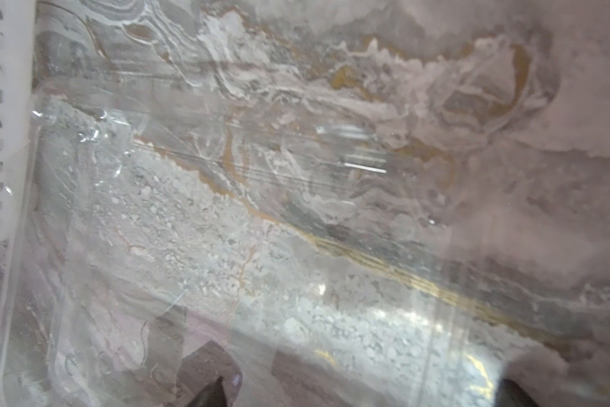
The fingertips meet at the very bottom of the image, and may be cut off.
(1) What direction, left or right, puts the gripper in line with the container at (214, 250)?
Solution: left
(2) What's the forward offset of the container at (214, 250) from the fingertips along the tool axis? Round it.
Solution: approximately 5 centimetres
